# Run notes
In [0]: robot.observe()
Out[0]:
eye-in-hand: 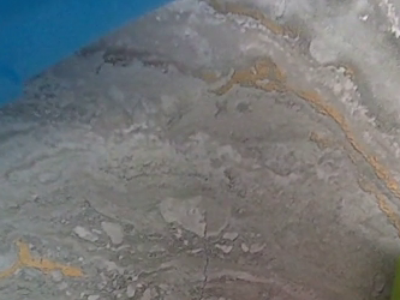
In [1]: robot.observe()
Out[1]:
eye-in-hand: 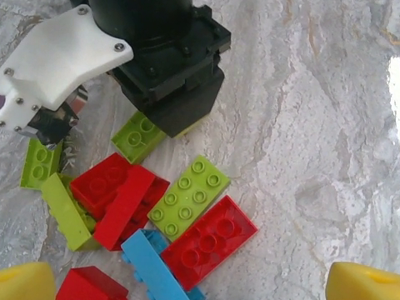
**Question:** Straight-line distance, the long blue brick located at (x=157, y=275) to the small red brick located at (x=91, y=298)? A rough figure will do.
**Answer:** 5 cm.

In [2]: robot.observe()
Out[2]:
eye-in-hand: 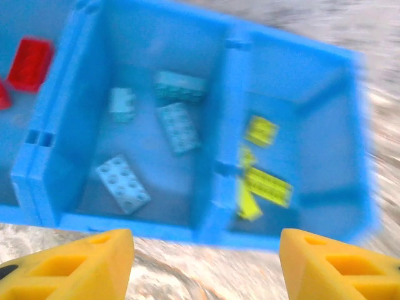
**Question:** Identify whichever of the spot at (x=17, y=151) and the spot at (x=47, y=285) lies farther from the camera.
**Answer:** The spot at (x=17, y=151).

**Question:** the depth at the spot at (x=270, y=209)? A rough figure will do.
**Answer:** 33 cm.

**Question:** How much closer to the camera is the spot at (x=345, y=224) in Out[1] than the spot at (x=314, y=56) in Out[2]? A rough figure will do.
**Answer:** 7 cm.

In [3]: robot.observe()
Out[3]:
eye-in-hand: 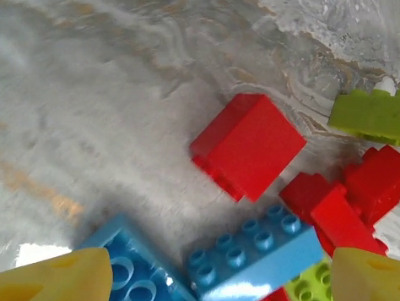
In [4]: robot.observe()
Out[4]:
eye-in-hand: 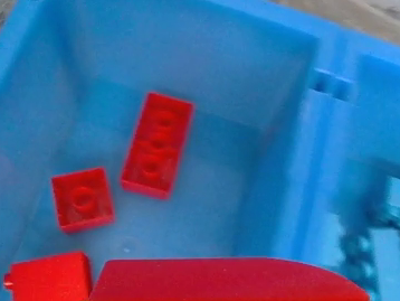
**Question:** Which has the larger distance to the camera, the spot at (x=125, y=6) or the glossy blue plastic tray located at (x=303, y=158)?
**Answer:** The spot at (x=125, y=6).

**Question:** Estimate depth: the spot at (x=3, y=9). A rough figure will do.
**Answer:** 35 cm.

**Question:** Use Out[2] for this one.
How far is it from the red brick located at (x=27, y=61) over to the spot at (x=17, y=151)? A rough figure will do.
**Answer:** 11 cm.

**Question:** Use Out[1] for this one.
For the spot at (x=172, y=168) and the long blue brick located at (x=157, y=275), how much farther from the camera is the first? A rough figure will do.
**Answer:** 5 cm.

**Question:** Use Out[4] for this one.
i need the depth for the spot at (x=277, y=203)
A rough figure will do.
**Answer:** 19 cm.

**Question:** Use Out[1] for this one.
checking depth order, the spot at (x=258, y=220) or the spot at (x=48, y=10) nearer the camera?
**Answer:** The spot at (x=258, y=220).

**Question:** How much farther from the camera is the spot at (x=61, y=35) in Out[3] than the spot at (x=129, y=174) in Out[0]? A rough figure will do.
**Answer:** 4 cm.

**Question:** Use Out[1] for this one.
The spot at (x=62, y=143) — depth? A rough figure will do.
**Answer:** 30 cm.

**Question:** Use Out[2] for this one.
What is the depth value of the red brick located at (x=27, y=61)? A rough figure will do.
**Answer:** 29 cm.

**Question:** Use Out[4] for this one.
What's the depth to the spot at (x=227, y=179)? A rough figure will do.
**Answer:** 30 cm.

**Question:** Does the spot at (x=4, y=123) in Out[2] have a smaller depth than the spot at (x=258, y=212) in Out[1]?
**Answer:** Nope.

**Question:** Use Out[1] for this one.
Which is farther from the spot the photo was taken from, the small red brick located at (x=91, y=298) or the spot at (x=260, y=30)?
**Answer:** The spot at (x=260, y=30).

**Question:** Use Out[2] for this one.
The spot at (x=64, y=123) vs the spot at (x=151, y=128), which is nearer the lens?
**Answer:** The spot at (x=64, y=123).

